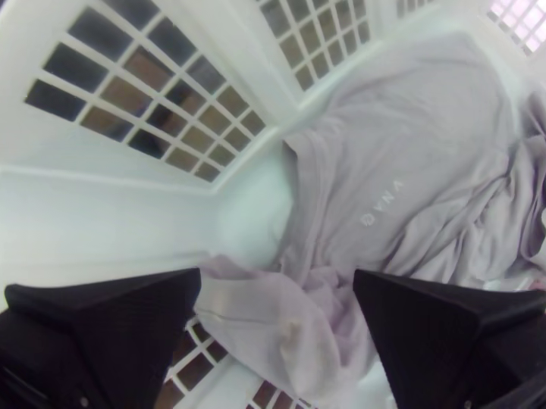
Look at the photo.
I'm trying to tell which is farther from the camera, the surface at column 196, row 40 or the grey t-shirt @ column 423, row 144. Reply in plain English. Measured from the camera, the farther of the surface at column 196, row 40 and the grey t-shirt @ column 423, row 144 is the grey t-shirt @ column 423, row 144.
Depth ordering question: the surface at column 299, row 42 in front of the surface at column 469, row 68 relative to the camera? Write 1 for yes and 0 for no. 1
Tell me how far it is between the surface at column 373, row 145 and the grey t-shirt @ column 423, row 144. Reply in plain English. The actual distance between the surface at column 373, row 145 and the grey t-shirt @ column 423, row 144 is close to 2.2 inches.
Distance of the surface at column 373, row 145 from the lens? Reply in plain English. In this image, the depth of the surface at column 373, row 145 is roughly 9.8 inches.
Report the depth value at the surface at column 70, row 120. Reply in plain English. The photo places the surface at column 70, row 120 at a depth of 4.2 inches.
From this vantage point, how far off is the surface at column 87, row 166? Reply in plain English. The camera is separated from the surface at column 87, row 166 by 5.4 inches.
What distance separates the surface at column 194, row 97 from the camera? Reply in plain English. The distance between the lens and the surface at column 194, row 97 is 6.5 inches.
Measure how far the surface at column 87, row 166 and the surface at column 469, row 68 are from each other. Reply in plain English. The segment joining the surface at column 87, row 166 and the surface at column 469, row 68 has a length of 15.2 inches.
